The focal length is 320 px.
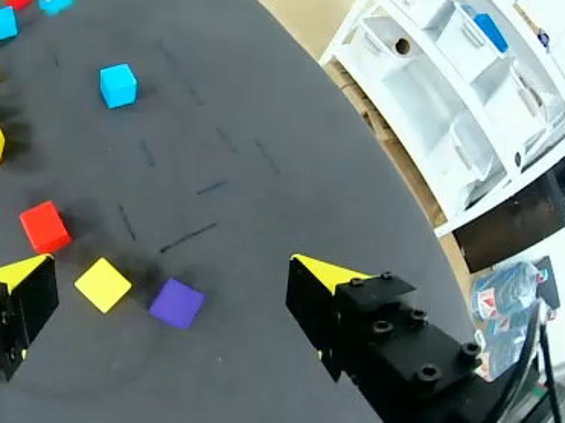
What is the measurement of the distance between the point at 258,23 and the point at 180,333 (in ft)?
1.42

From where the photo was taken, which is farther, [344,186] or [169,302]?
[344,186]

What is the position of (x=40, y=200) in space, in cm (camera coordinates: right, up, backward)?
(-20.3, 0.2, -21.9)

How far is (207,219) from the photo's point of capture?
0.939 feet

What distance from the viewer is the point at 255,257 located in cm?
29.5

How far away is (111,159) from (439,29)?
153.2 cm

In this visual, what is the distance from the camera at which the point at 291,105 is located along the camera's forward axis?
0.39 metres

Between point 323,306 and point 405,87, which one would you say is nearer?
point 323,306

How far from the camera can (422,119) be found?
154.7cm

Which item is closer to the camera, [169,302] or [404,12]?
[169,302]

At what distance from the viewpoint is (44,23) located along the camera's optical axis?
271 mm

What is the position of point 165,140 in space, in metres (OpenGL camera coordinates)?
(-0.114, 0.069, -0.294)

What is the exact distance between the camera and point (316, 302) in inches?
3.97

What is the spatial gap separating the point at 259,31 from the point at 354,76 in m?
1.25

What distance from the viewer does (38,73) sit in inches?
9.83

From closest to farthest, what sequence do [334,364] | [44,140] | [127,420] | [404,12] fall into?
[334,364]
[127,420]
[44,140]
[404,12]

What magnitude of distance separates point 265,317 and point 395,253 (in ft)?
0.59

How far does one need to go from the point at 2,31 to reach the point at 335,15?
221.3 centimetres

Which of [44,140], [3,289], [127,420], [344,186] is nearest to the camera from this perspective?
[3,289]

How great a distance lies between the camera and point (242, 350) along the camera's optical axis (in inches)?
10.26

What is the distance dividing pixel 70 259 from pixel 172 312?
0.10 metres

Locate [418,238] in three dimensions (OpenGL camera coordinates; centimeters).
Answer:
(18.2, -4.2, -40.2)

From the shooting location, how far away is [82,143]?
25.3cm
